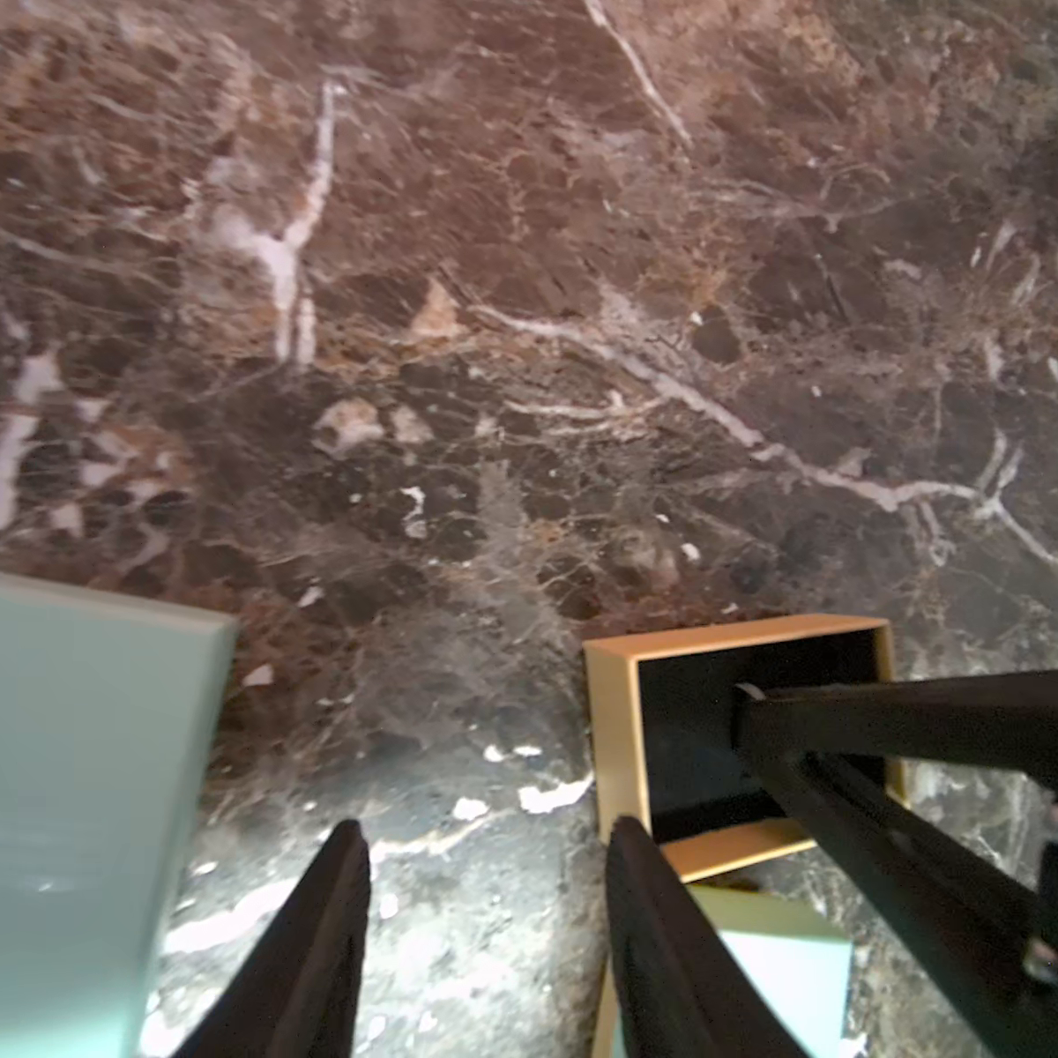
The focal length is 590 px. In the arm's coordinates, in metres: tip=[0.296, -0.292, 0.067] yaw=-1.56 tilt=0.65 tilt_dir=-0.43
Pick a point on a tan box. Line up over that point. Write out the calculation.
Tan box: pixel (718, 828)
Where the gripper would land: (414, 758)
Gap right in the picture ~ 0.077 m
Gap up in the picture ~ -0.019 m
Picture right, in the arm's axes = (cos(yaw), sin(yaw)) = (cos(-1.56), sin(-1.56)) = (0.011, -1.000)
Picture up, in the arm's axes = (-sin(yaw), cos(yaw)) = (1.000, 0.011)
Move = gap right * picture right + gap up * picture up = 0.077 * (0.011, -1.000) + (-0.019) * (1.000, 0.011) = (-0.018, -0.077) m
Goal = tip + move = (0.296, -0.292) + (-0.018, -0.077) = (0.278, -0.369) m
Length of the move = sqrt((-0.018)**2 + (-0.077)**2) = 0.079 m
Lined up before the move (within 0.02 m)? 0.079 >= 0.02, so no
